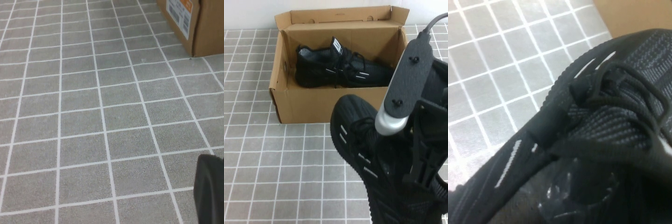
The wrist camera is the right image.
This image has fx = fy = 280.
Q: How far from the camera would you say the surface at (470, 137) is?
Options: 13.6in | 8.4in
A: 13.6in
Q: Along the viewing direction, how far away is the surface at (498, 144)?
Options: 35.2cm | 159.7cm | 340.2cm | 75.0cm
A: 35.2cm
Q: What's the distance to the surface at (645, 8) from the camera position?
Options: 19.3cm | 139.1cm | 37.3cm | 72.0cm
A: 37.3cm
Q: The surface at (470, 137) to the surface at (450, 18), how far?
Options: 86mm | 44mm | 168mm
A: 168mm
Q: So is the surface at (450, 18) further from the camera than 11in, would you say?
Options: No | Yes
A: Yes
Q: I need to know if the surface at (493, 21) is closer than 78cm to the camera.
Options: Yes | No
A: Yes
